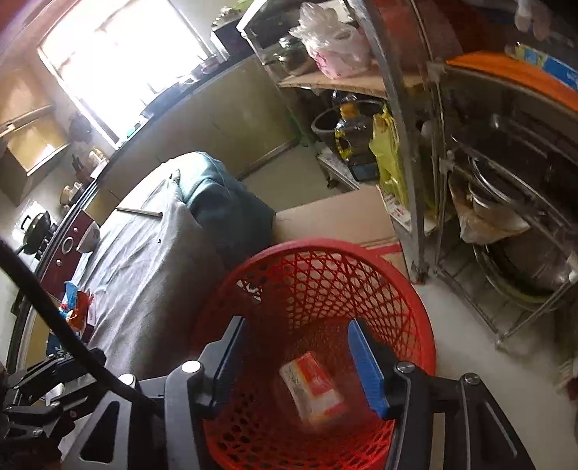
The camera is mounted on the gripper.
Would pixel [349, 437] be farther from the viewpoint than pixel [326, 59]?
No.
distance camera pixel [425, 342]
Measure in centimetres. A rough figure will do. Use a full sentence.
The depth of pixel [425, 342] is 13 centimetres.
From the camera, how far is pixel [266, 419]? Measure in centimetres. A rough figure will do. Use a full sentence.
From where the picture was taken, pixel [266, 419] is about 21 centimetres away.
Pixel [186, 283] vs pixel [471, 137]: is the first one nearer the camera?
Yes.
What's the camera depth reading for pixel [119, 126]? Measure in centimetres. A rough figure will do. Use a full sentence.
From the viewpoint of this photo, pixel [119, 126] is 154 centimetres away.
